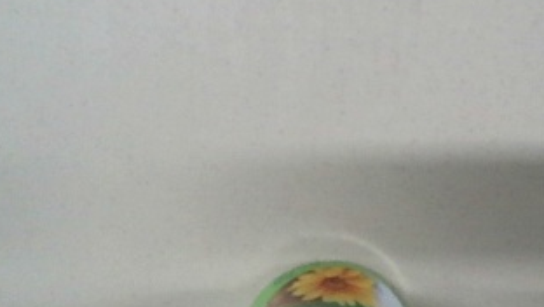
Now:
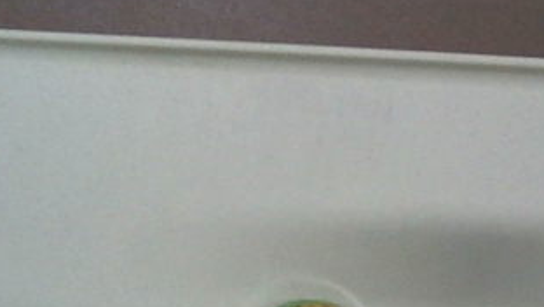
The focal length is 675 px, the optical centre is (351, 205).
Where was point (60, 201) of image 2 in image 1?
out of view
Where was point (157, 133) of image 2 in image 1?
[110, 53]
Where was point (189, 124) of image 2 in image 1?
[150, 38]
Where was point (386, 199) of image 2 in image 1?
[421, 121]
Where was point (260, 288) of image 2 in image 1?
[262, 251]
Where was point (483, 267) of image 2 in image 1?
out of view
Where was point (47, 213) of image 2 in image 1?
out of view
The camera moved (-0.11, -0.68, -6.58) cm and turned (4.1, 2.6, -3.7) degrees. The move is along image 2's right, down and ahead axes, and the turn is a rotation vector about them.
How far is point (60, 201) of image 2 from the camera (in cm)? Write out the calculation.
Match in image 1: out of view, so can't triangulate
Depth by eye ≈ 26.0 cm
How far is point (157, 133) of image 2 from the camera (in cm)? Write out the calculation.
Match in image 1: (110, 53)
Lens distortion: small
Corrected for the turn = (110, 53) rotated by (-4.1, -2.6, 3.7) degrees = (88, 85)
Parallax in x = 88 - 157 = -69 px
Pixels from centre = 88 - 351 = -263 px
Depth = (focal length * move right - pixels from centre * move ahead) / parallax = (675 * (-0.11) - (-263) * (-6.58)) / (-69) = (-74.25 - 1730.54) / (-69) = -1804.79 / (-69) = 26.2 cm
